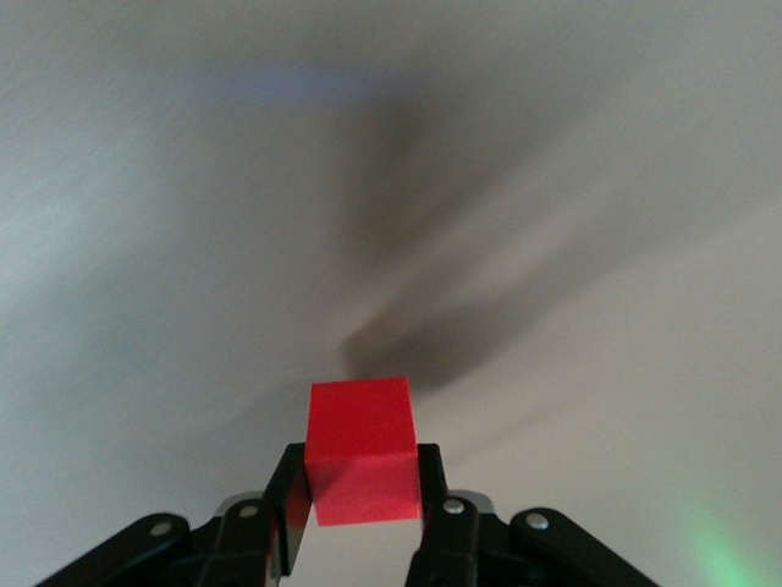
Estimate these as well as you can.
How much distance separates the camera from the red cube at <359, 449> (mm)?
about 143 millimetres
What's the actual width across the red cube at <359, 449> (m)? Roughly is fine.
about 0.03 metres
